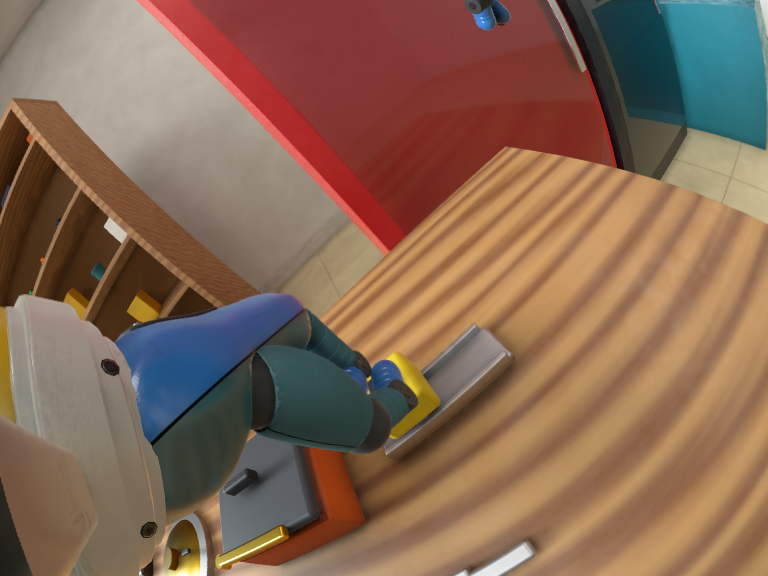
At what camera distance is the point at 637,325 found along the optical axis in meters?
0.188

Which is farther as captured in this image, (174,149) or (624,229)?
(174,149)

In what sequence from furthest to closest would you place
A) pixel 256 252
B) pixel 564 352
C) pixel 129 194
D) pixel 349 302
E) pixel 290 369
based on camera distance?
pixel 256 252 → pixel 129 194 → pixel 349 302 → pixel 564 352 → pixel 290 369

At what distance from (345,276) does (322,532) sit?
2.033 metres

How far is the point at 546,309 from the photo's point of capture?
0.833 feet

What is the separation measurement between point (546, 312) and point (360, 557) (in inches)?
10.77

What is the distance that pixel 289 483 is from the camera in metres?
0.216

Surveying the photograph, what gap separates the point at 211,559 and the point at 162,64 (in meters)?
2.949

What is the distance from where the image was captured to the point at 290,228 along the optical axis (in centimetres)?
264.3

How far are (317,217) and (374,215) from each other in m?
2.162

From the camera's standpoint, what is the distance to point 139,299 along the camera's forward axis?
1.380m

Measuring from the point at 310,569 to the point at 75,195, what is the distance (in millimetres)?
1695

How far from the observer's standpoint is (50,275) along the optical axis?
42.32 inches

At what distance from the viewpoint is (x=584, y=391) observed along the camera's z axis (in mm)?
190

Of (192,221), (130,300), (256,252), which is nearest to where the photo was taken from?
(130,300)

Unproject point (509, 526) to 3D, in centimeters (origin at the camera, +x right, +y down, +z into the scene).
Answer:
(8.7, 16.5, 16.1)

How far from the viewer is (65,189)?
1.122 meters

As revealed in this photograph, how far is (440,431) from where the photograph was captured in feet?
0.808

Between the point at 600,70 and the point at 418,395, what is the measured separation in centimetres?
109.5

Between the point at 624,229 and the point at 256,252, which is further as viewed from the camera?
the point at 256,252

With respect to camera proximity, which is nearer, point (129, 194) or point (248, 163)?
point (129, 194)

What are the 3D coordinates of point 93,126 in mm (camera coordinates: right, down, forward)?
(-2412, -1341, 1546)

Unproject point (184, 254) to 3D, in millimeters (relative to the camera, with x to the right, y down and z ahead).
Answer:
(-1040, -175, 1401)
